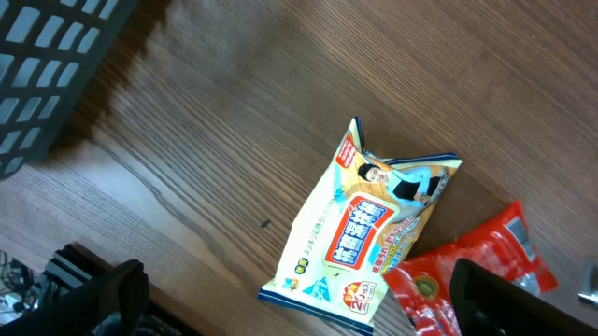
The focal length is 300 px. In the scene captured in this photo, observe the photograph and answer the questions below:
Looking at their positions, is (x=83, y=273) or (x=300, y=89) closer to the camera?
(x=300, y=89)

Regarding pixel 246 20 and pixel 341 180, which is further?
pixel 246 20

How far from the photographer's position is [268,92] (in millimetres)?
319

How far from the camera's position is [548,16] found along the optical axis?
11.63 inches

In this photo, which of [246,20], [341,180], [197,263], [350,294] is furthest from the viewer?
[197,263]

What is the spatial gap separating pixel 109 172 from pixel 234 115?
159mm

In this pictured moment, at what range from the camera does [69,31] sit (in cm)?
23.7

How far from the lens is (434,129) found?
0.32 meters

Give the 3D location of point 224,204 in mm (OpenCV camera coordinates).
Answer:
(-84, 41, 344)

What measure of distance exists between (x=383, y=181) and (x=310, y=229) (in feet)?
0.29

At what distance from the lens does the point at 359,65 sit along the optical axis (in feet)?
1.02

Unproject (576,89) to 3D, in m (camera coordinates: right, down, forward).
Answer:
(0.284, -0.081, 0.307)

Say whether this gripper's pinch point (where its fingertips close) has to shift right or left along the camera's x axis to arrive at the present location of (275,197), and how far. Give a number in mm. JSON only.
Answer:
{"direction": "left", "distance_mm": 26}

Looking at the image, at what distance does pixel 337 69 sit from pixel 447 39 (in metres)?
0.11

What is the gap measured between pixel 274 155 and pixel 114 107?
181 millimetres

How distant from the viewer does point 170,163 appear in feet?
1.10

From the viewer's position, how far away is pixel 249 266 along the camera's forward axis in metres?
0.36

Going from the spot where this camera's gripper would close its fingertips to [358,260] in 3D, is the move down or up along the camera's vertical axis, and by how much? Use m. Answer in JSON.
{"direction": "down", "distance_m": 0.065}

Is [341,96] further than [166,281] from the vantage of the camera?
No

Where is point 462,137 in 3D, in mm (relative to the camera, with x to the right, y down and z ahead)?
(174, -33, 320)

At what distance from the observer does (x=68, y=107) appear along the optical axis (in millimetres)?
313

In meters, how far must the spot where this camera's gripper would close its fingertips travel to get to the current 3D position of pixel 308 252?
0.23

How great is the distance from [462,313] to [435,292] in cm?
27.0

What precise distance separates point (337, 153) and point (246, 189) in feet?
0.38

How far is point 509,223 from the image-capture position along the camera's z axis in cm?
32.0

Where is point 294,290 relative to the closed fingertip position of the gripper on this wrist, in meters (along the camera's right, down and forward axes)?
(-0.003, 0.099, 0.233)

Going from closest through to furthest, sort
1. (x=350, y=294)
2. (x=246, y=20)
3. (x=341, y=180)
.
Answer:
(x=341, y=180) < (x=246, y=20) < (x=350, y=294)
